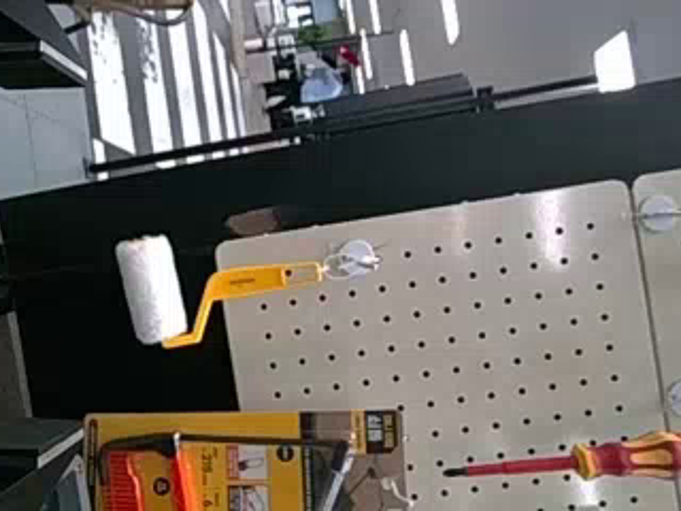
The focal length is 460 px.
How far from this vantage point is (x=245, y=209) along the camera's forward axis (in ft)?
1.62

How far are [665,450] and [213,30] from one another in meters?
5.58

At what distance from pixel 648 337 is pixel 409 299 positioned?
224 millimetres

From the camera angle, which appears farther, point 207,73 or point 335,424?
point 207,73

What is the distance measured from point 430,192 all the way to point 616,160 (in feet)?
0.62

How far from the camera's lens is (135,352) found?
505 mm

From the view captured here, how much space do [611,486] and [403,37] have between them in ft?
16.80

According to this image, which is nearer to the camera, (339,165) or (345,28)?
(339,165)

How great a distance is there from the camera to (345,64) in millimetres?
6127

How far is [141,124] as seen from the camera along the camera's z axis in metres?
2.88

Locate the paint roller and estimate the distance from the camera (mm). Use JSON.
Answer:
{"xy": [222, 294], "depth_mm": 370}

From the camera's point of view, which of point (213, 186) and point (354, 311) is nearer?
point (354, 311)

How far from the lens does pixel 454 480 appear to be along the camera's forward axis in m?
0.45

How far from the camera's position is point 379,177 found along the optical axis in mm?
492

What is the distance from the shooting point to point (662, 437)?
1.178 ft

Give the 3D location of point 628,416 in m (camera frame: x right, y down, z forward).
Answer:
(0.269, 0.151, 0.450)

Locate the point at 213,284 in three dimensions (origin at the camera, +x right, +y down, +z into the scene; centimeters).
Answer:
(-10.3, 2.3, 36.9)

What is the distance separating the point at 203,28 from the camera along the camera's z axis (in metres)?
4.58
